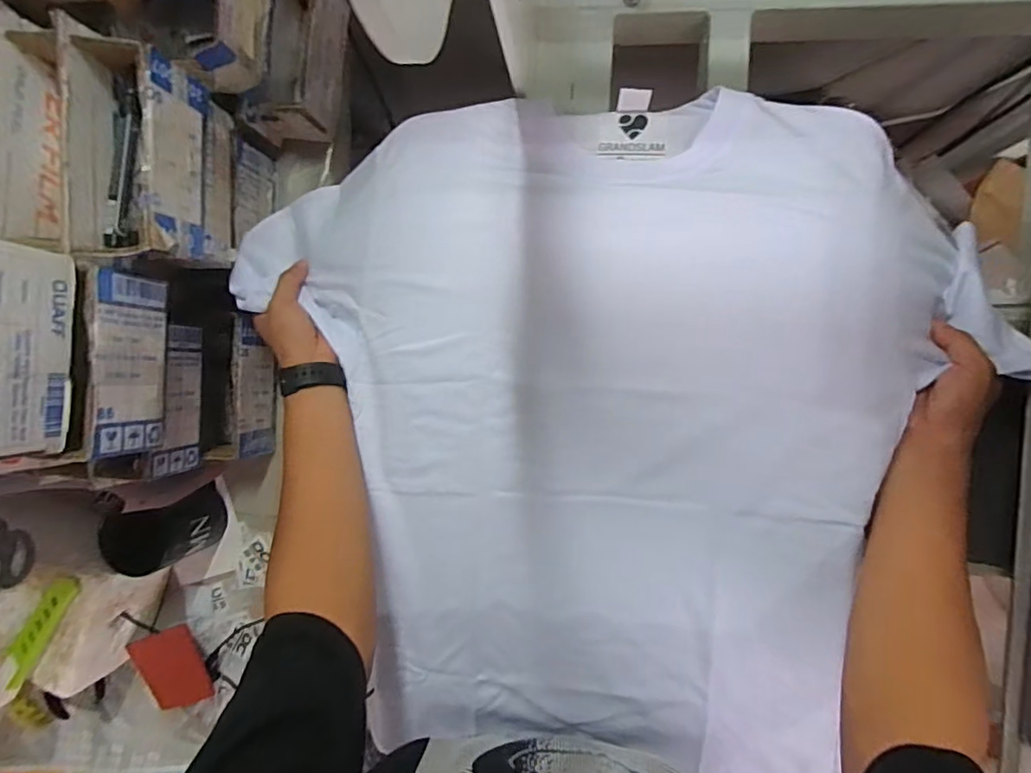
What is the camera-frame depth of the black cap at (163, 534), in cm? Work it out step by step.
Opposite edges: (99, 553), (228, 512)
Actual span across the line of sight ≈ 15.2 cm
Apparent span = √((228 - 99)² + (553 - 512)²) = 135 px
Focal length ≈ 540 px
Depth = focal length × actual span / apparent span = 540 × 15.2 / 135 = 60.8 cm
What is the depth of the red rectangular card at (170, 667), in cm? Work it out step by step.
Opposite edges: (155, 632), (188, 706)
Actual span across the line of sight ≈ 9.8 cm
Apparent span = √((188 - 155)² + (706 - 632)²) = 81 px
Depth = focal length × actual span / apparent span = 540 × 9.8 / 81 = 65.3 cm
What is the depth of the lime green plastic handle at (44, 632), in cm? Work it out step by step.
Opposite edges: (75, 577), (5, 689)
Actual span across the line of sight ≈ 13.6 cm
Apparent span = √((75 - 5)² + (689 - 577)²) = 132 px
Depth = focal length × actual span / apparent span = 540 × 13.6 / 132 = 55.6 cm
